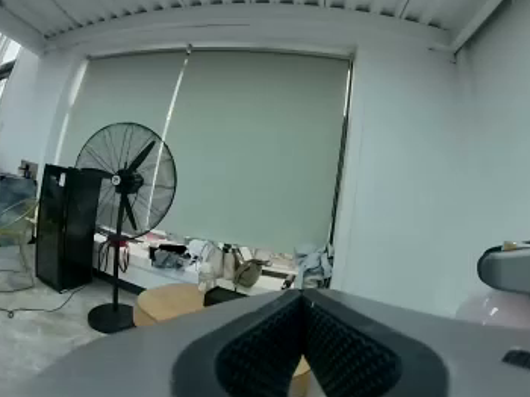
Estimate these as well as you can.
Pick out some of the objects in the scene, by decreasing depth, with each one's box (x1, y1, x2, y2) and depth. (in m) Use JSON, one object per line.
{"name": "green roller blind", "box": [61, 52, 348, 252], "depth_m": 2.014}
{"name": "black pedestal fan", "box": [76, 123, 177, 333], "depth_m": 1.303}

